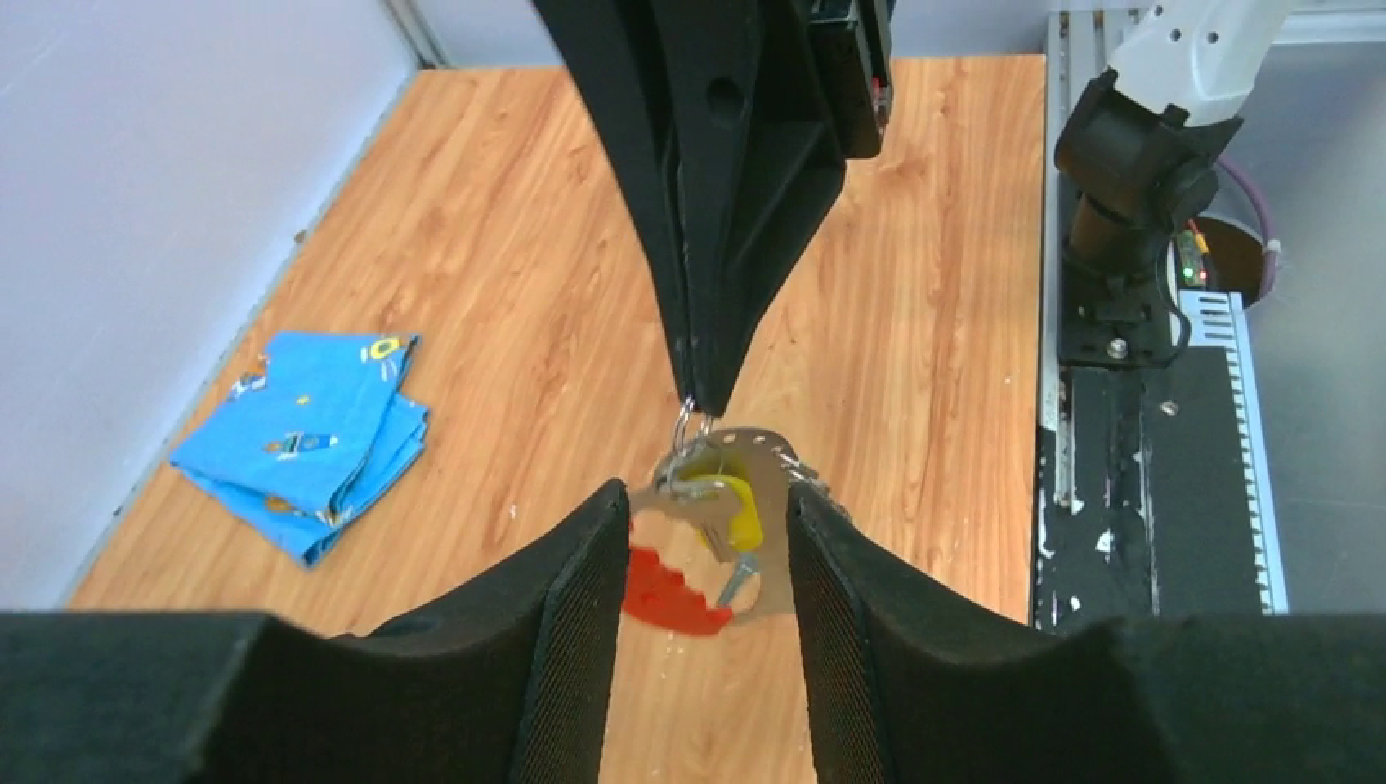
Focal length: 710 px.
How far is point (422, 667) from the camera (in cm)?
4.8
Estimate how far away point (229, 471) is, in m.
0.557
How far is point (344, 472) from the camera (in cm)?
54.1
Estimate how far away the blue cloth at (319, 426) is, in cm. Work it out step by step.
Actual size ≈ 19.0 cm
Opposite edges: (240, 517), (400, 335)
Size in the image = sqrt((400 - 240)^2 + (517 - 335)^2) = 242 px
Depth = focal length * actual size / size in the image = 710 * 19.0 / 242 = 55.7 cm
